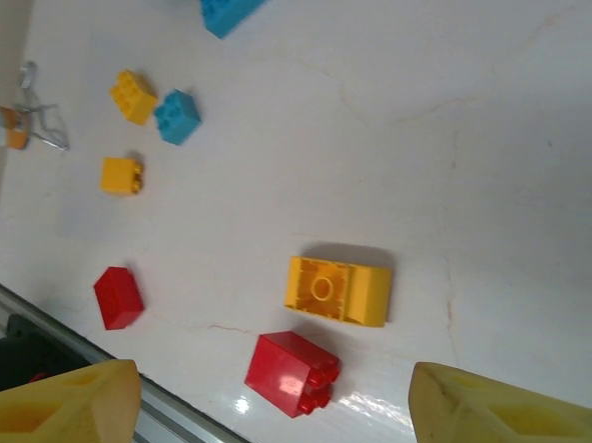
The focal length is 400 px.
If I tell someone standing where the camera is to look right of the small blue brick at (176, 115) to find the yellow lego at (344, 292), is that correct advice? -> Yes
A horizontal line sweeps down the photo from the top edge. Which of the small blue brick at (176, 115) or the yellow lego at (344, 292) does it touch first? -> The small blue brick
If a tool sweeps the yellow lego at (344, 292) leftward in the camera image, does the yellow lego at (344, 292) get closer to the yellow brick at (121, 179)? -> Yes
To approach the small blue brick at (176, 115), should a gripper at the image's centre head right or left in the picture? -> Left
